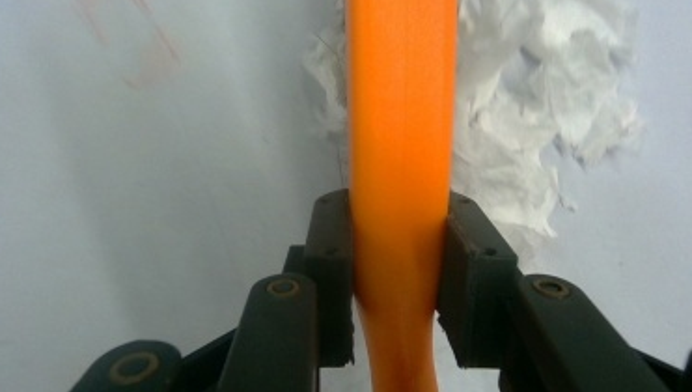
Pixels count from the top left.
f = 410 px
[request] Range to point (193, 133)? Tell me briefly.
[reply] Looks like 6.7 inches.
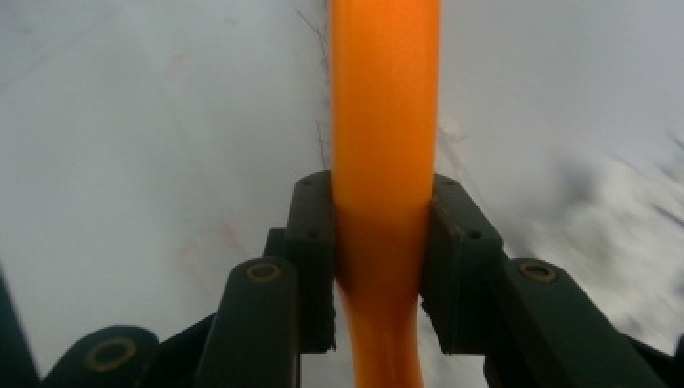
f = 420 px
[request] Range to point (142, 226)? Tell me briefly.
[reply] Looks like 7.0 inches.
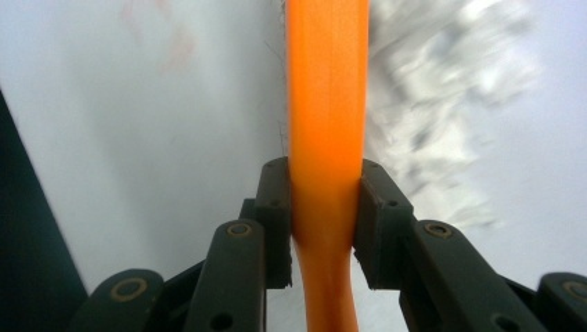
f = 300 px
[request] Range to point (248, 28)? Tell me briefly.
[reply] Looks like 6.8 inches.
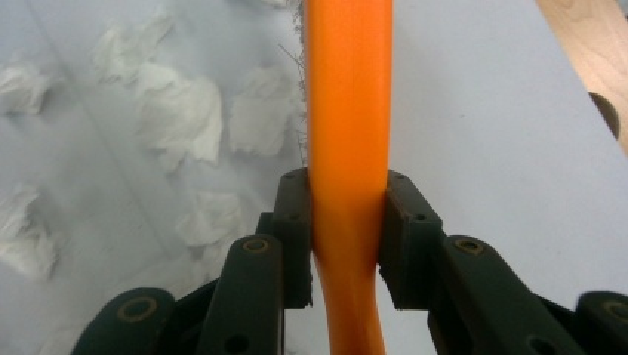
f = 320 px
[request] Range to point (51, 274)? Tell me briefly.
[reply] Looks like 6.4 inches.
